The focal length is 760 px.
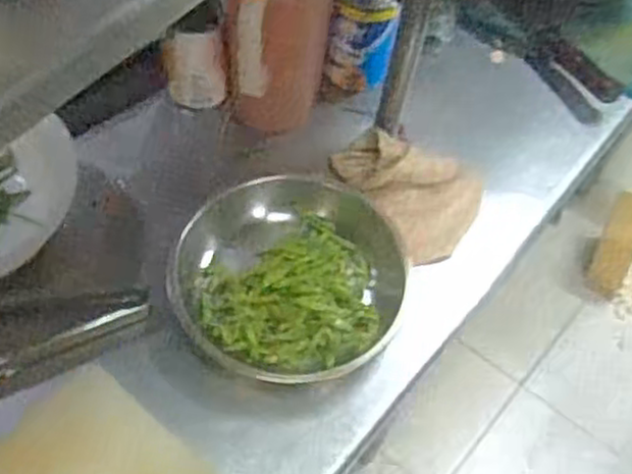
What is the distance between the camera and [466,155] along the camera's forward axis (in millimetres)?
940

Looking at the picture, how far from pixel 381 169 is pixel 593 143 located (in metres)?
0.263

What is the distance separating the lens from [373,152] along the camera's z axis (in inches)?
28.85

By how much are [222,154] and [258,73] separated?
0.512ft

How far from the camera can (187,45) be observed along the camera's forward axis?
74.7 cm

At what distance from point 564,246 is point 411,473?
58.8 cm

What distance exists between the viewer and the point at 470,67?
2.972 feet

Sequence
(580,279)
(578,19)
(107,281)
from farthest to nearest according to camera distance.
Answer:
(580,279) > (578,19) > (107,281)

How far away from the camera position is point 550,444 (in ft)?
4.682

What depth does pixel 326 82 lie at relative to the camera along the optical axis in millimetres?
826

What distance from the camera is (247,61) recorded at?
67.4 cm

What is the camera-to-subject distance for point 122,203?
2.386 ft

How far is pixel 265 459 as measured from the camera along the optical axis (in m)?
0.617

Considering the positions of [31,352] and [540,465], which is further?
[540,465]

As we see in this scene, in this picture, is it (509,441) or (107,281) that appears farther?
(509,441)

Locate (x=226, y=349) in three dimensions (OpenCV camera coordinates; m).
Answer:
(-0.077, 0.097, 0.652)

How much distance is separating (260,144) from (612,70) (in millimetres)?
380

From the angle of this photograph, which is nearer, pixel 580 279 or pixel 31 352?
pixel 31 352

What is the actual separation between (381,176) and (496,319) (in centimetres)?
96.9

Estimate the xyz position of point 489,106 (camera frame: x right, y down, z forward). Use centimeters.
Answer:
(20.0, -15.1, 91.1)

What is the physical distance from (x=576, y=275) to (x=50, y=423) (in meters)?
1.267

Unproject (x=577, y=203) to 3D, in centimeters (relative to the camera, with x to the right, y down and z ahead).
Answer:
(54.3, -7.0, 165.6)

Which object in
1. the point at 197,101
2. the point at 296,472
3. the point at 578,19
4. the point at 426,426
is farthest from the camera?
the point at 426,426
